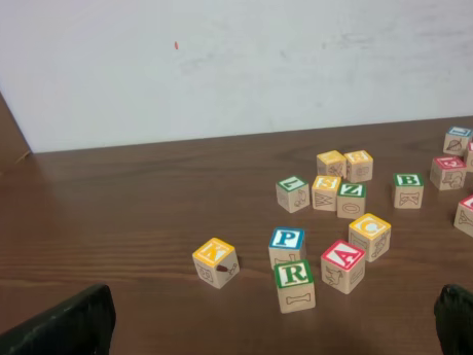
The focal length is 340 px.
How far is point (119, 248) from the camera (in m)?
0.380
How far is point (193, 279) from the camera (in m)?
0.328
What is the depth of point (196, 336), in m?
0.272
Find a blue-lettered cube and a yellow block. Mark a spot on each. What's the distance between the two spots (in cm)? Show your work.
Blue-lettered cube: pixel (288, 237), depth ≈ 31.9 cm
Yellow block: pixel (215, 250), depth ≈ 31.4 cm
Offset across the image ≈ 7.0 cm
Depth offset = 31.9 − 31.4 = 0.5 cm
Distance = √(offset across the image² + depth offset²) = √(7.0² + 0.5²) = 7.0 cm
